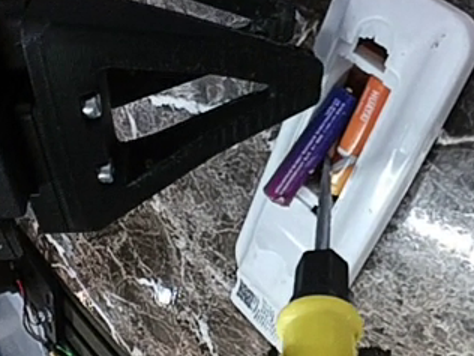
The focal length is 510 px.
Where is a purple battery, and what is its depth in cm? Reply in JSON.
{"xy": [326, 125], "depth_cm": 16.1}
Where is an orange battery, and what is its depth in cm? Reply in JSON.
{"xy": [374, 98], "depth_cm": 15.1}
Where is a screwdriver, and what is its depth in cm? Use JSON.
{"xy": [320, 326], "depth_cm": 9.9}
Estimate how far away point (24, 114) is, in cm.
10.6
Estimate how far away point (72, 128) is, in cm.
11.0
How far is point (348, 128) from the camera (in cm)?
15.9
